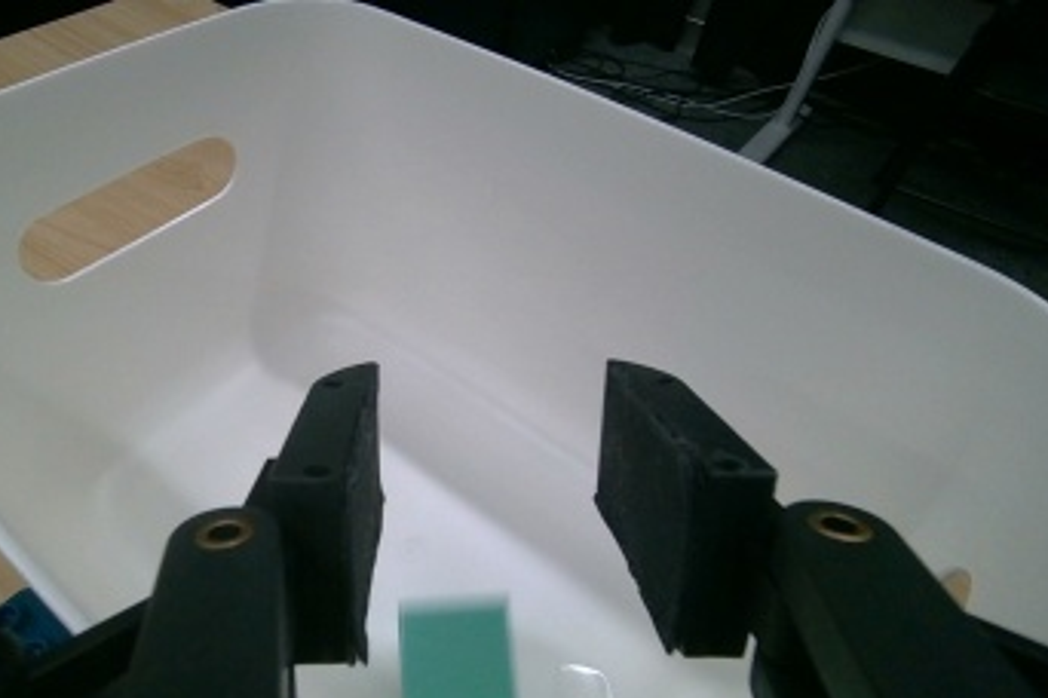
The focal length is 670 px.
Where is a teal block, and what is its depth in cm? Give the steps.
Position in the image: (458, 668)
Edge pixels: (401, 669), (508, 663)
Span in the image = √((508 − 401)² + (669 − 663)²) = 107 px
True span ≈ 3.7 cm
Distance from the camera = focal length × true span ÷ span in the image = 670 × 3.7 ÷ 107 = 23.2 cm
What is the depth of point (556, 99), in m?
0.21
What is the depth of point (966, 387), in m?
0.17
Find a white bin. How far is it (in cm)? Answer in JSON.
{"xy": [473, 231], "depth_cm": 25.5}
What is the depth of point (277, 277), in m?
0.29
